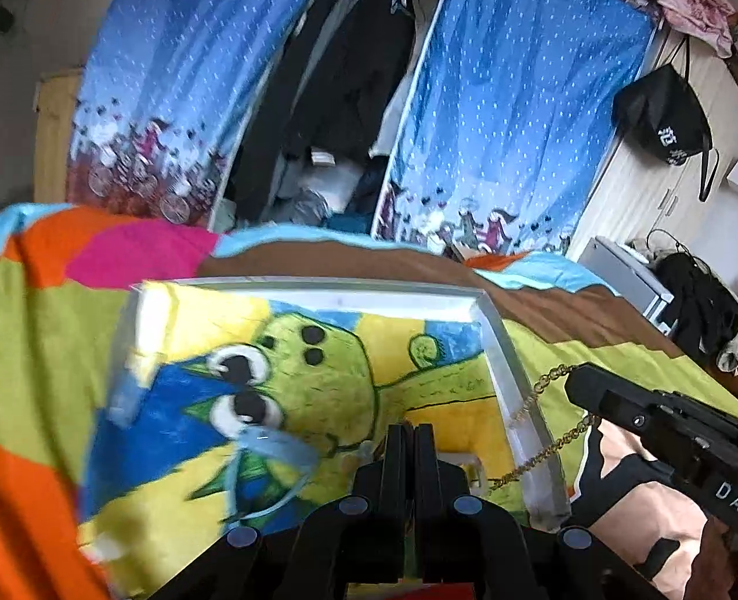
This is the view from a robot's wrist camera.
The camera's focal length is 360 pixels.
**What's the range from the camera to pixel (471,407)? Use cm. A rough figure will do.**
~31 cm

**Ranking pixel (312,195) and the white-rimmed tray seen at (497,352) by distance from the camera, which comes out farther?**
pixel (312,195)

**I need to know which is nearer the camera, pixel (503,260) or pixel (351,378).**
pixel (351,378)

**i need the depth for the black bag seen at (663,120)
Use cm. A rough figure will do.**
~71 cm

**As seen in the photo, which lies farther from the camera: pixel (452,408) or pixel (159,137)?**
pixel (159,137)

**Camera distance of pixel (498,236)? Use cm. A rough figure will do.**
~102 cm

